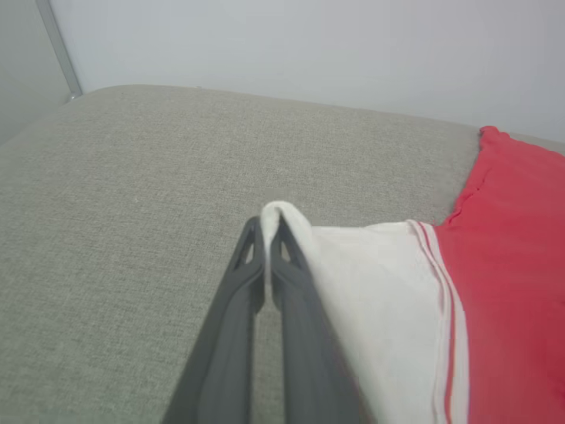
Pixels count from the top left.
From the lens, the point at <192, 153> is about 0.28 metres away.
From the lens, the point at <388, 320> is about 0.18 metres away.
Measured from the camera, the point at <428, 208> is 0.25 metres away.
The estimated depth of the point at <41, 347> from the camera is 0.15 metres.
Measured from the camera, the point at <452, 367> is 0.16 metres away.
